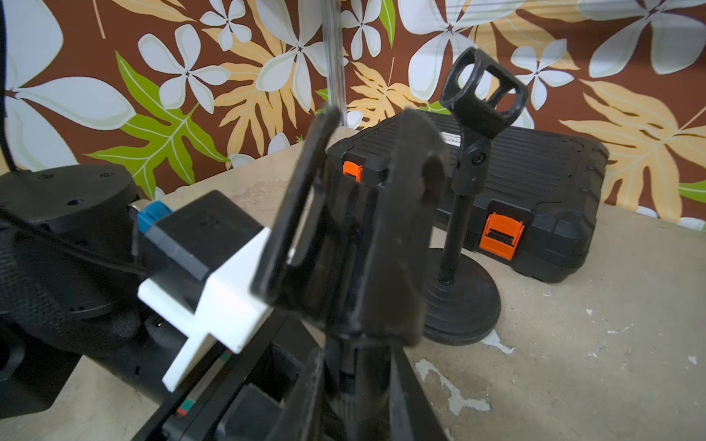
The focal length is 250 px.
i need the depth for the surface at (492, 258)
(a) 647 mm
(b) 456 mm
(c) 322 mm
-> (c)
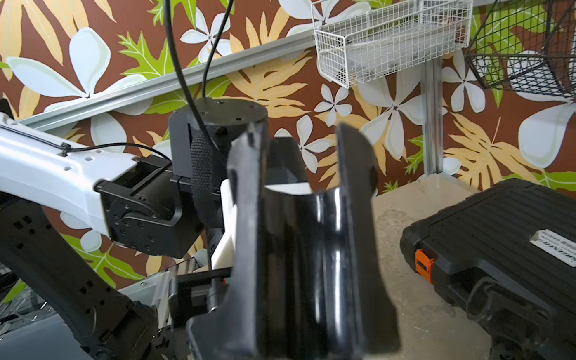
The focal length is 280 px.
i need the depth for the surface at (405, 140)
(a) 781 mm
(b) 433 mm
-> (a)
